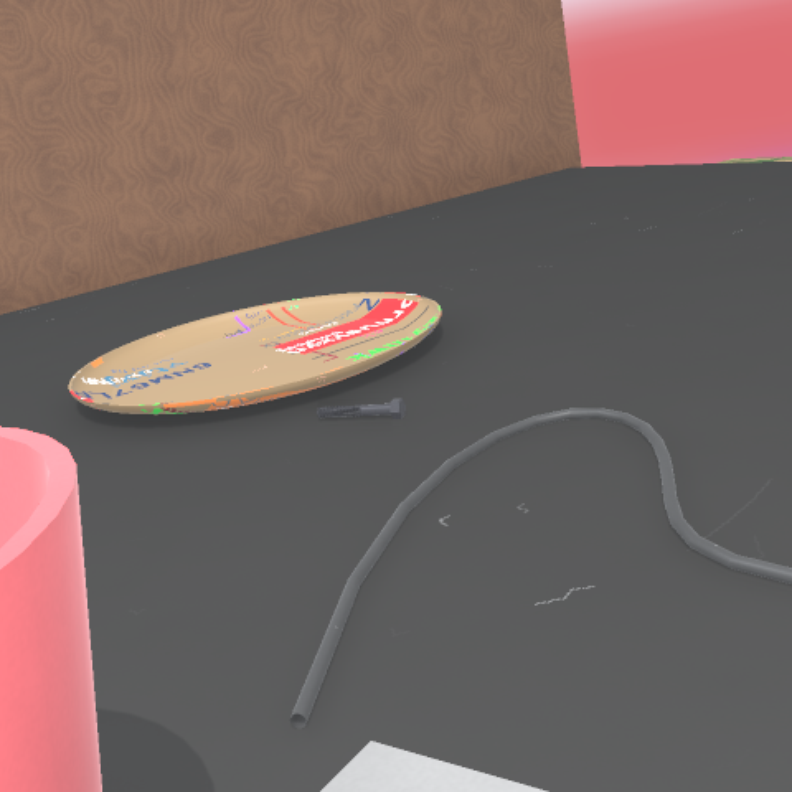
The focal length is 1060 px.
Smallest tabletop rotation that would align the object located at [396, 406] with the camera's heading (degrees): 67°
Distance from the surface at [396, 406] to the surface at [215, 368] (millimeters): 133 millimetres
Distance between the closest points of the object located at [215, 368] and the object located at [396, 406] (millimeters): 17 millimetres
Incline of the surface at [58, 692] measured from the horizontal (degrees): 80°
